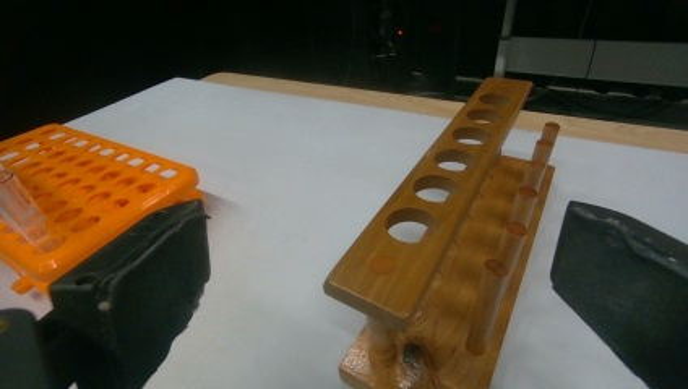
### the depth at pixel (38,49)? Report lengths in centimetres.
87.5 cm or so.

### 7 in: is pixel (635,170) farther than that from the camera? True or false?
True

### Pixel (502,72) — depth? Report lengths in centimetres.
Looks like 157.2 cm.

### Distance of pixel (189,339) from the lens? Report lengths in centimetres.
Its depth is about 21.5 cm.

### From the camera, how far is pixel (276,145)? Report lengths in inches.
16.0 in or so.

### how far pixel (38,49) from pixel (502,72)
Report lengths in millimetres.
Around 1639 mm.

